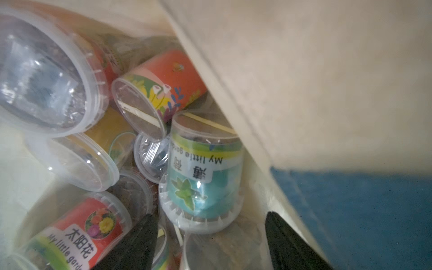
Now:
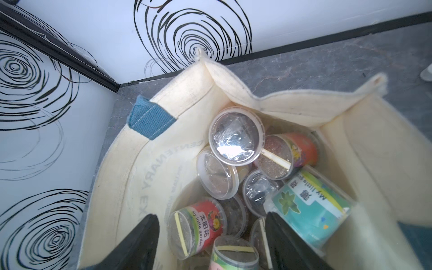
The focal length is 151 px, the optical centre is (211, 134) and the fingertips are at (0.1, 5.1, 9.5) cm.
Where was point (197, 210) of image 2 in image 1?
[60, 228]
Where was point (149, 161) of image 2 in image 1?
out of view
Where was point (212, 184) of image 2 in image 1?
[78, 178]
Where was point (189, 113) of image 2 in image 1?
out of view
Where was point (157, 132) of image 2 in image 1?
out of view
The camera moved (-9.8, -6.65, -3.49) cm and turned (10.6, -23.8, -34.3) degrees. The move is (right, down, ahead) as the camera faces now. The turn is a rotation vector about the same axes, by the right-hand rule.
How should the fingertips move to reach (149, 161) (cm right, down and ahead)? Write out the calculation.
Same point in image 1: out of view, so can't triangulate
Estimated depth ≈ 18.5 cm
Right of the camera ≈ -7.7 cm
Down from the camera ≈ 3.1 cm
From the fingertips = (right, down, depth) - fingertips = (-7.7, 3.1, 18.5) - (0.1, 5.1, 9.5) = (-7.8, -2.0, 9.0) cm
Between the fingers? no
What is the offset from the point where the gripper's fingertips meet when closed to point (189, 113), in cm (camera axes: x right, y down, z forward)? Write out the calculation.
Same point in image 1: out of view, so can't triangulate
Estimated depth ≈ 16.2 cm
Right of the camera ≈ -2.4 cm
Down from the camera ≈ -2.1 cm
From the fingertips = (right, down, depth) - fingertips = (-2.4, -2.1, 16.2) - (0.1, 5.1, 9.5) = (-2.5, -7.2, 6.7) cm
Between the fingers? no
